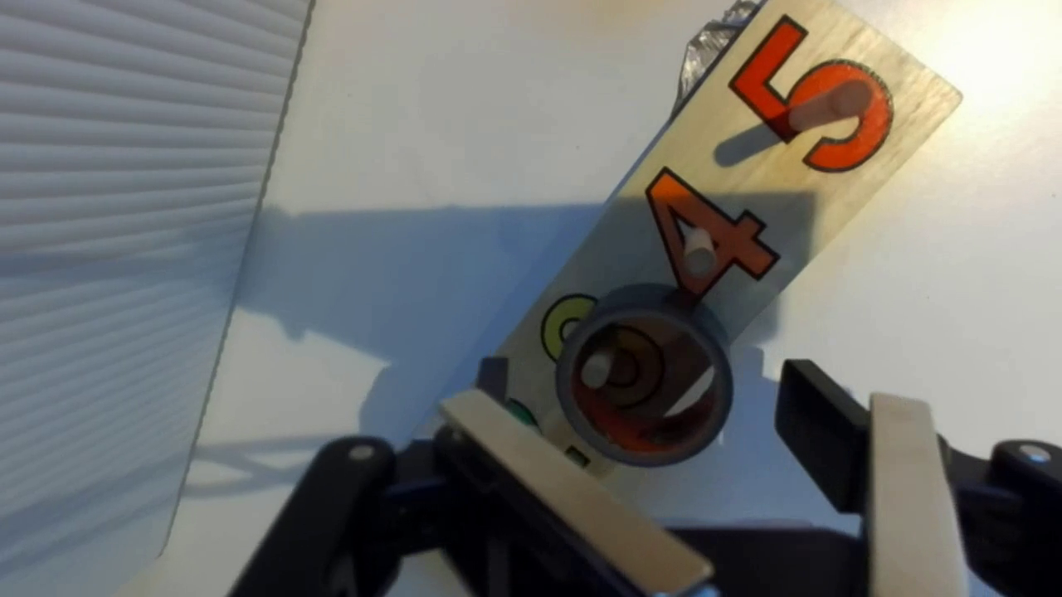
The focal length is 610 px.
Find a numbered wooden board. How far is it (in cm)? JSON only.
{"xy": [750, 181], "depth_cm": 16.6}
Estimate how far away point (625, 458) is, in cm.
16.9
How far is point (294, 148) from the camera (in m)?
0.215
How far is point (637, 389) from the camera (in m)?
0.187
